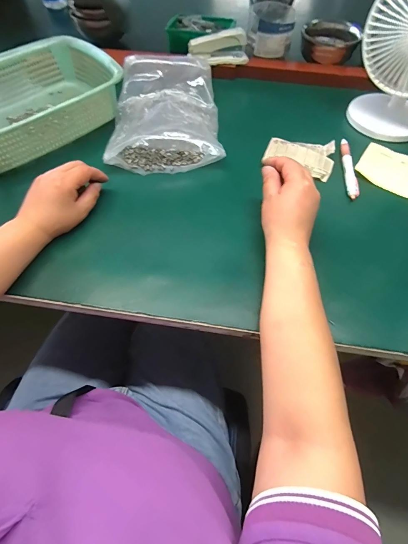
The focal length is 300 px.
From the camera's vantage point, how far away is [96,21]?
0.705m

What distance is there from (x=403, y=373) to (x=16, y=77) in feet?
3.173

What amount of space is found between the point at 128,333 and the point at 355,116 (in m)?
0.594

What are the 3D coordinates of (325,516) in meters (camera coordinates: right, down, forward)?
(0.079, 0.158, 0.193)

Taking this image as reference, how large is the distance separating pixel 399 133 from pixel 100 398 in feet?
2.222

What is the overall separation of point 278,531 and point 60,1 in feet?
4.158

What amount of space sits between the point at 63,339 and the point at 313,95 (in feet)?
2.418

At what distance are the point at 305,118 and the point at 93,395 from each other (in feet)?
2.382

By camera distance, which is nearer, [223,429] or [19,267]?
[19,267]

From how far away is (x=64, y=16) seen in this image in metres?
0.912

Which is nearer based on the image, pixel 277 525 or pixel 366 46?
pixel 277 525

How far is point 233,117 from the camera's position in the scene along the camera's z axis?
694 millimetres

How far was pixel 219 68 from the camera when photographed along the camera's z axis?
633mm

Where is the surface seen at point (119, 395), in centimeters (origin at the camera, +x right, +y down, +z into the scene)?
(-13.0, 18.9, 45.8)

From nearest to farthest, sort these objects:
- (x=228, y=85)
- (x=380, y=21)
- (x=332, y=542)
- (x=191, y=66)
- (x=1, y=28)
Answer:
(x=332, y=542), (x=380, y=21), (x=191, y=66), (x=228, y=85), (x=1, y=28)

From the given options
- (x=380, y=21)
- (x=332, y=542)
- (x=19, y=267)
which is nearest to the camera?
(x=332, y=542)

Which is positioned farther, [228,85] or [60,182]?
[228,85]

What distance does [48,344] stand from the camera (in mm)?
537

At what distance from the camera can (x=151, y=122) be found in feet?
1.621

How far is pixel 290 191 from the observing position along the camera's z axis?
1.128 ft

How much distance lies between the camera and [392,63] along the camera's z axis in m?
0.475

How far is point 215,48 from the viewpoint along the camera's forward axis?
0.620 m

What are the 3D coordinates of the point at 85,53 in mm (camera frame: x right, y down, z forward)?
(-230, -423, 577)
